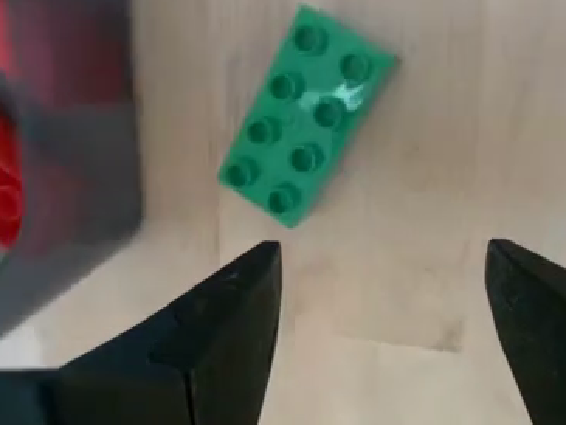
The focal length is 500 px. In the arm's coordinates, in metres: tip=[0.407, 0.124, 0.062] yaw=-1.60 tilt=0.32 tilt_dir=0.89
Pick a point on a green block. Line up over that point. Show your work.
Green block: at (309, 115)
Going straight down, the gripper lands at: (426, 207)
Offset right in the image ≈ -0.033 m
Offset up in the image ≈ 0.031 m
Image right, in the arm's axes = (cos(yaw), sin(yaw)) = (cos(-1.60), sin(-1.60)) = (-0.029, -1.000)
Image up, in the arm's axes = (-sin(yaw), cos(yaw)) = (1.000, -0.029)
Move = offset right · image right + offset up · image up = -0.033 · (-0.029, -1.000) + 0.031 · (1.000, -0.029) = (0.032, 0.032) m
Goal = tip + move = (0.407, 0.124) + (0.032, 0.032) = (0.439, 0.156) m
Distance to move = √(0.032² + 0.032²) = 0.045 m
Lined up before moving (within 0.02 m)? 0.045 ≥ 0.02, so no
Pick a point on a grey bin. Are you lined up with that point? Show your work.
Grey bin: at (50, 126)
Going straight down, the gripper lands at: (426, 207)
Offset right in the image ≈ -0.104 m
Offset up in the image ≈ 0.028 m
Image right, in the arm's axes = (cos(yaw), sin(yaw)) = (cos(-1.60), sin(-1.60)) = (-0.029, -1.000)
Image up, in the arm's axes = (-sin(yaw), cos(yaw)) = (1.000, -0.029)
Move = offset right · image right + offset up · image up = -0.104 · (-0.029, -1.000) + 0.028 · (1.000, -0.029) = (0.031, 0.103) m
Goal = tip + move = (0.407, 0.124) + (0.031, 0.103) = (0.438, 0.227) m
Distance to move = √(0.031² + 0.103²) = 0.108 m
Lined up (within 0.02 m)? 0.108 ≥ 0.02, so no
